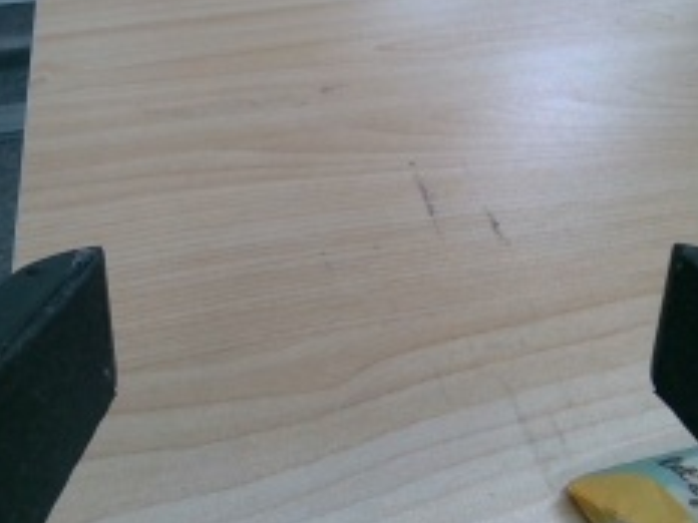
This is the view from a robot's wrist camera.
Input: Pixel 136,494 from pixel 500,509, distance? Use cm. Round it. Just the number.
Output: 10
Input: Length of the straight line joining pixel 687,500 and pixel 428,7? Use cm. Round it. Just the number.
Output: 26
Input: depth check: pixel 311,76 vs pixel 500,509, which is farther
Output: pixel 311,76
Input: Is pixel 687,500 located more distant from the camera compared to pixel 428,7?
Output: no
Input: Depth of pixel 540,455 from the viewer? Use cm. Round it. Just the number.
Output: 19
